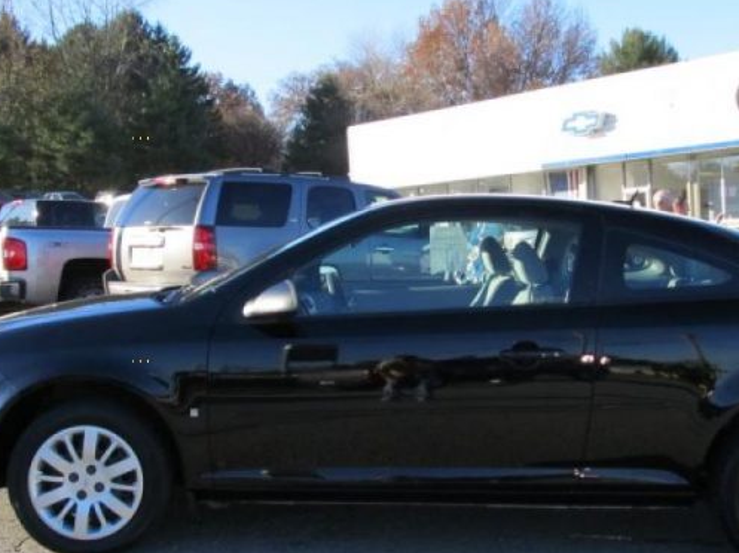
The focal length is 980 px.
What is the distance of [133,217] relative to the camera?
10183 millimetres

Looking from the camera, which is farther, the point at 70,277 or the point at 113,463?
the point at 70,277

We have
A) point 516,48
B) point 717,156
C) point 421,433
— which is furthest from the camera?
point 516,48

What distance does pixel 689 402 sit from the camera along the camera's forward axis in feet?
13.8

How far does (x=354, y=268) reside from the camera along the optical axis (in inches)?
180

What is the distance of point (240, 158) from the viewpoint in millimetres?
68072

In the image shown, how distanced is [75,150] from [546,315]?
168ft

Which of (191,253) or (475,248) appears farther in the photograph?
(191,253)

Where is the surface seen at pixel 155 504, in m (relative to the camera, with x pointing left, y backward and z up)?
(0.96, -4.47, -1.03)

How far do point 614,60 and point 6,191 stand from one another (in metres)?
41.4

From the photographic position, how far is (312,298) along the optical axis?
4.50m

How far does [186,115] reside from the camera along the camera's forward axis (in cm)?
5748

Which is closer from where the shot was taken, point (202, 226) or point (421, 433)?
point (421, 433)

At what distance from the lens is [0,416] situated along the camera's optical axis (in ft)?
14.7

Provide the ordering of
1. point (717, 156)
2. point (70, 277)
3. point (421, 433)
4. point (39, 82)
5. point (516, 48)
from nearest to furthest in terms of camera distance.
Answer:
1. point (421, 433)
2. point (70, 277)
3. point (717, 156)
4. point (39, 82)
5. point (516, 48)

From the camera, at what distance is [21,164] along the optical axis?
53915 millimetres

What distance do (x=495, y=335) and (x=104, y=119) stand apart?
2056 inches

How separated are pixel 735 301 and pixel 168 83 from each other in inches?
2165

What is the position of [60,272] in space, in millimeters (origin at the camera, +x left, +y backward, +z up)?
(3670, -11869, 43)

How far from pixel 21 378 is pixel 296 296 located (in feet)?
4.19

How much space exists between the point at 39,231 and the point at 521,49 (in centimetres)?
5977

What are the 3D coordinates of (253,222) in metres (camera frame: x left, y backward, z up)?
(1.14, -9.78, 0.54)

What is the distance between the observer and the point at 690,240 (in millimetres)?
4445
